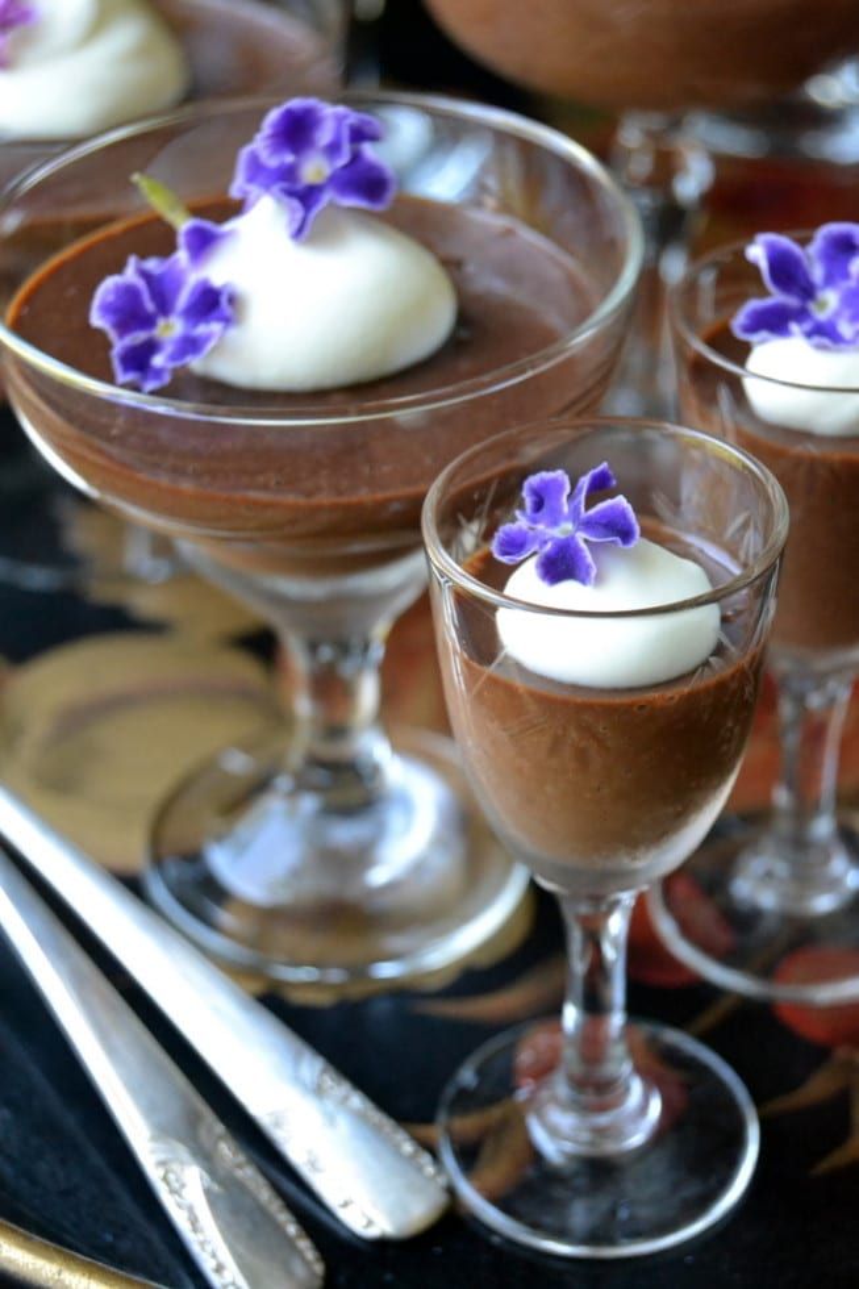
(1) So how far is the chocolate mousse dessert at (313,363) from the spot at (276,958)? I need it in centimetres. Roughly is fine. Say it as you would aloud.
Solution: Ten centimetres.
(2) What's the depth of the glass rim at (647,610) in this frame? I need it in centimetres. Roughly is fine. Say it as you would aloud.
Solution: Thirty-seven centimetres.
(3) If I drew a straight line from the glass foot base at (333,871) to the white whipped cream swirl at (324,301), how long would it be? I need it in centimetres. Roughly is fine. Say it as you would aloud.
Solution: Eleven centimetres.
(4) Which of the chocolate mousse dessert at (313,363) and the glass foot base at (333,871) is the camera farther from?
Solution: The glass foot base.
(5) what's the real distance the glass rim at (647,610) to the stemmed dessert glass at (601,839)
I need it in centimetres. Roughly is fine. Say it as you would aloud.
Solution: Four centimetres.
